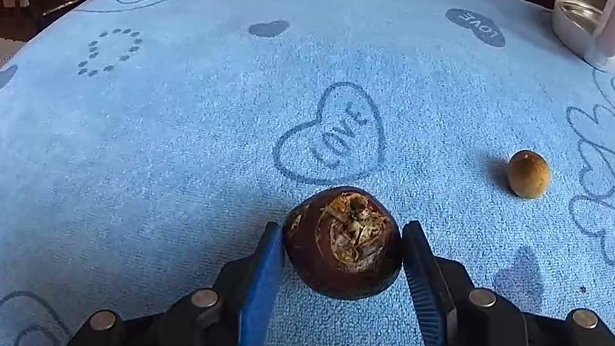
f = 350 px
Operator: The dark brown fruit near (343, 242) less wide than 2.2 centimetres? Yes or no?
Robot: no
